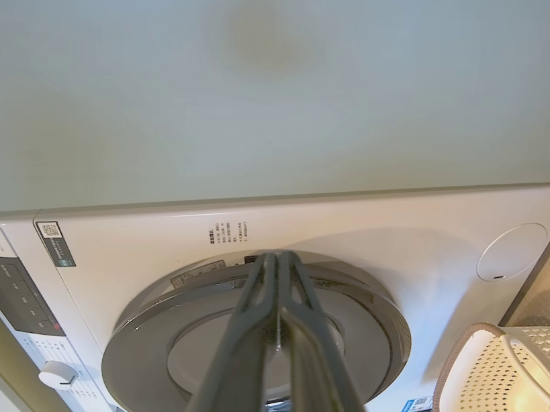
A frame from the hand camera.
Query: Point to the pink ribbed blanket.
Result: No pink ribbed blanket in view, so I can't say.
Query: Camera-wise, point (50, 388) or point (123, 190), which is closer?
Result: Out of point (50, 388) and point (123, 190), closest to the camera is point (123, 190).
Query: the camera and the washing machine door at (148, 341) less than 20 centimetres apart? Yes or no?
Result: No
